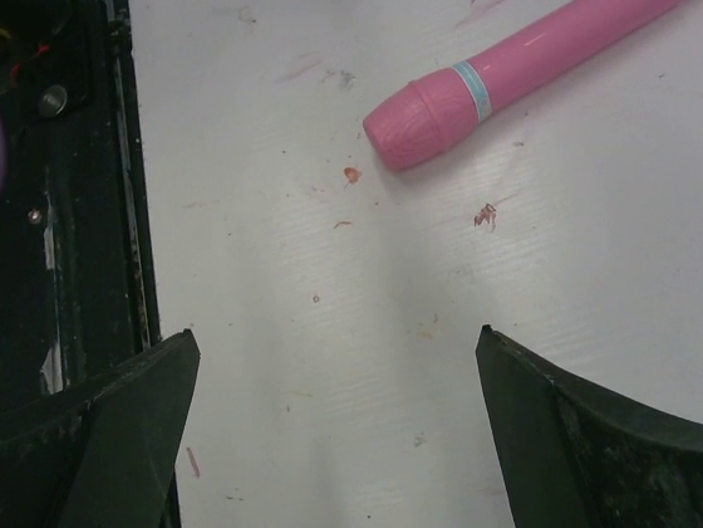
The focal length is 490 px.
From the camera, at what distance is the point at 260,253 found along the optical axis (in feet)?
1.108

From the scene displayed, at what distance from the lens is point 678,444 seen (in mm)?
63

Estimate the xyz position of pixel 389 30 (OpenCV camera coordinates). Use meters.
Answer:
(0.027, -0.165, 0.352)

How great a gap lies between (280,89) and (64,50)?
0.702 feet

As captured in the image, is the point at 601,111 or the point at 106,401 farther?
the point at 601,111

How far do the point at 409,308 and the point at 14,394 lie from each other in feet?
0.999

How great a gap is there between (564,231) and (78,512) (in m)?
0.271

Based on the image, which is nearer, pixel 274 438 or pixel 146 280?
pixel 274 438

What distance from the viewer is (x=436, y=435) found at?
0.911 ft

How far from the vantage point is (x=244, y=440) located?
0.309m

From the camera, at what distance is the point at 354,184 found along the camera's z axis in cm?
33.1

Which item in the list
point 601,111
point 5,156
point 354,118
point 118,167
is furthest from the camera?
point 5,156

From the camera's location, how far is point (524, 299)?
0.283 metres

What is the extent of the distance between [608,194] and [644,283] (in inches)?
2.17

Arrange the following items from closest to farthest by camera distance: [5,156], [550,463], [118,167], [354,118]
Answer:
[550,463], [354,118], [118,167], [5,156]

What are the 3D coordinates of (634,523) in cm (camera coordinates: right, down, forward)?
(3.8, 3.5, 6.5)

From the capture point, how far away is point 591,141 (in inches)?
11.56

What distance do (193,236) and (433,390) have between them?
199mm

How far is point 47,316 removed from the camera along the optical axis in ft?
1.227

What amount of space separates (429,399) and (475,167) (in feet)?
0.474

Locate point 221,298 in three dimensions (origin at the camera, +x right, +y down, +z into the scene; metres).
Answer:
(-0.089, 0.024, 0.338)

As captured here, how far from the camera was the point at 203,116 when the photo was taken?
14.96 inches

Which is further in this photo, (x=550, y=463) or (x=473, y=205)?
(x=473, y=205)
